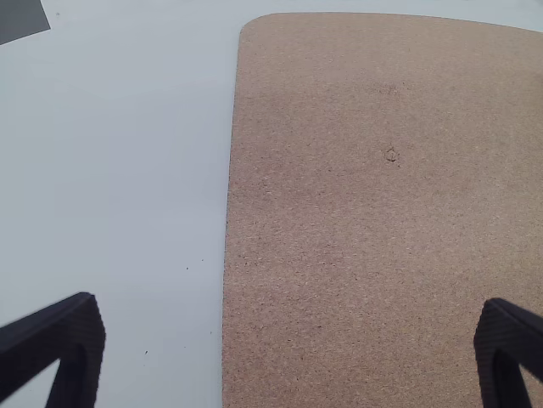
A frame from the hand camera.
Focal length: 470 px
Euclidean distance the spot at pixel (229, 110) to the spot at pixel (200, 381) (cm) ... 21.7
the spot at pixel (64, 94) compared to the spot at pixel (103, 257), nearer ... spot at pixel (103, 257)
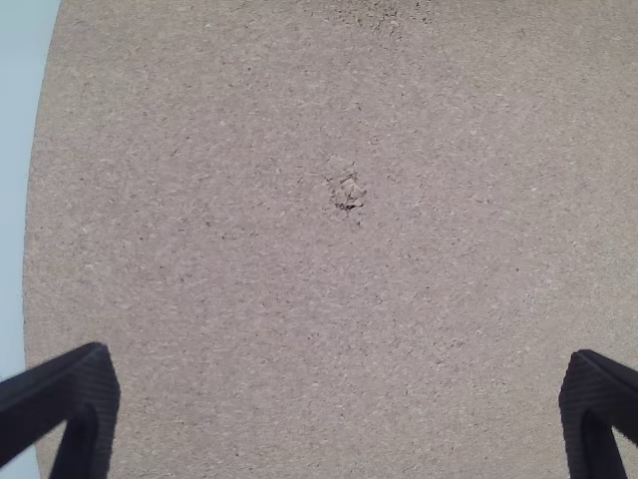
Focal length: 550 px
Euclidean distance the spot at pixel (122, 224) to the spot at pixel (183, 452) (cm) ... 8.6
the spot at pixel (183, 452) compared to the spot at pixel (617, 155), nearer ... spot at pixel (183, 452)
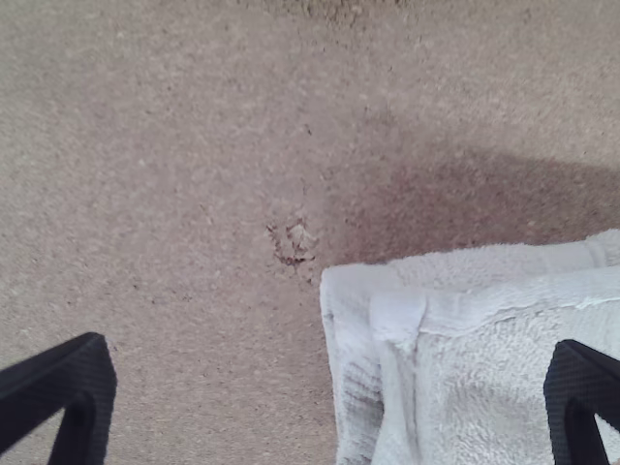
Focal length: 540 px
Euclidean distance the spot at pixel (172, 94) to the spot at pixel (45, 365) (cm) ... 9.4
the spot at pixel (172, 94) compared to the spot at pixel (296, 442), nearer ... spot at pixel (172, 94)
